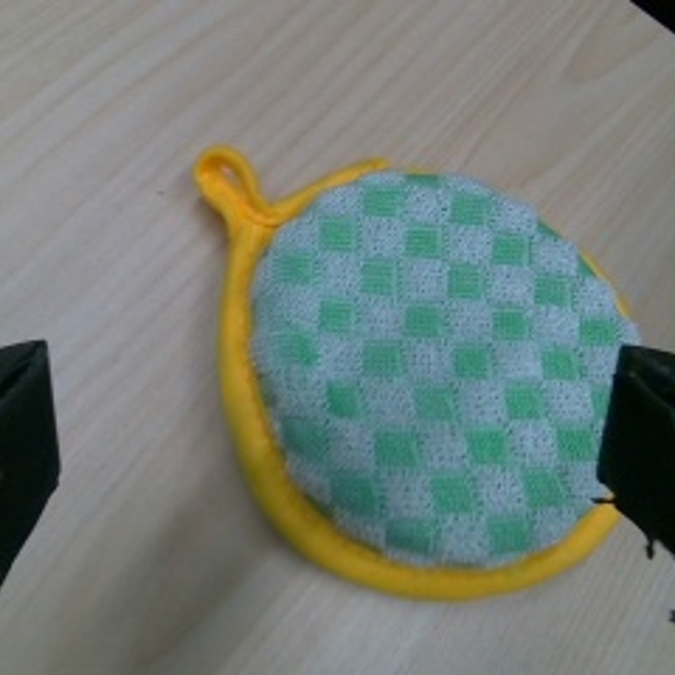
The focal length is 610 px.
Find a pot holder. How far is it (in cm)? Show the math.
Location: (428, 327)
Endpoints: (385, 588), (423, 177)
Apparent span = sqrt((423 - 385)^2 + (588 - 177)^2) = 413 px
Physical span: about 11.0 cm
Depth = focal length * physical span / apparent span = 610 * 11.0 / 413 = 16.2 cm
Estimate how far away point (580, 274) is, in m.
0.167
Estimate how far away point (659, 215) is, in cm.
21.8
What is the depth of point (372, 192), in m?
0.167
